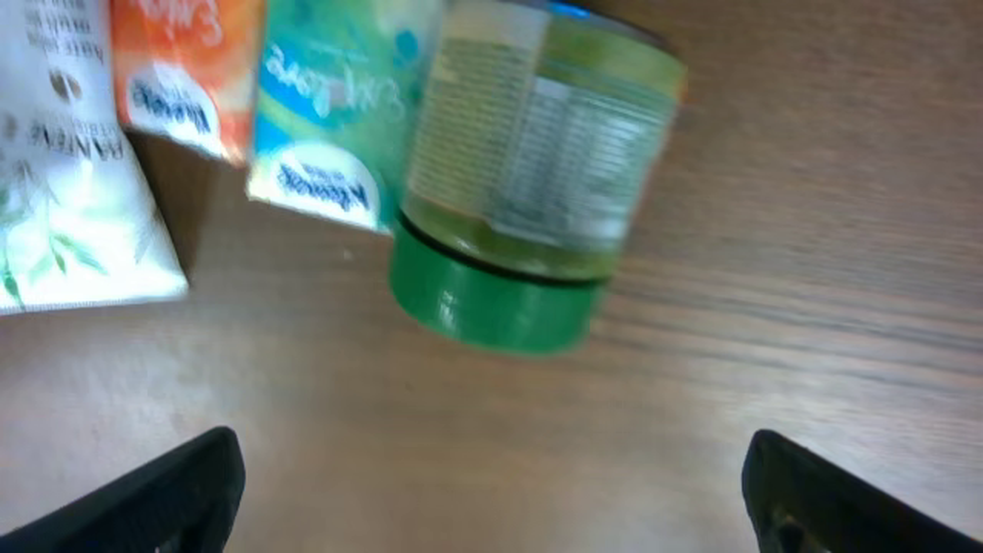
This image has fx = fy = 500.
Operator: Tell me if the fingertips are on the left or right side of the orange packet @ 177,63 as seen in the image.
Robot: right
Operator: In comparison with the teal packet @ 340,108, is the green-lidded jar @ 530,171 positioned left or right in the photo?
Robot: right
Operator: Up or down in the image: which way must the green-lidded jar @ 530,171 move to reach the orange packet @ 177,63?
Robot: up
